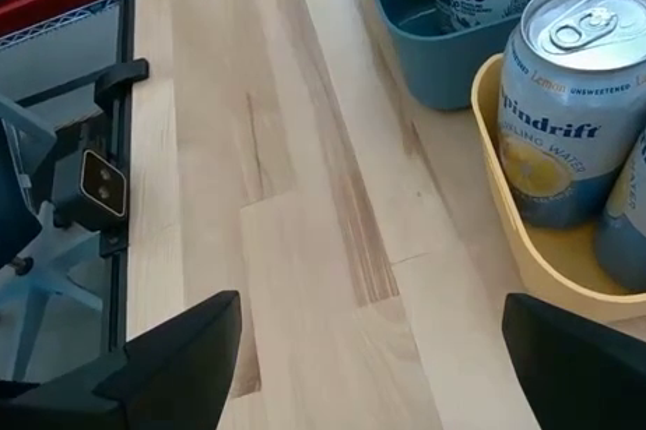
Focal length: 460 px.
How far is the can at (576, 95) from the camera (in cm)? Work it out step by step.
Real size ≈ 6.1 cm
Endpoints: (505, 56), (639, 129)
Apparent size = sqrt((639 - 505)^2 + (129 - 56)^2) = 153 px
Depth = focal length * real size / apparent size = 460 * 6.1 / 153 = 18.3 cm
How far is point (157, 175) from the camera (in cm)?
37.4
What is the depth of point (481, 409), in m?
0.234
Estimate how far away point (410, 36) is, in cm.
26.1
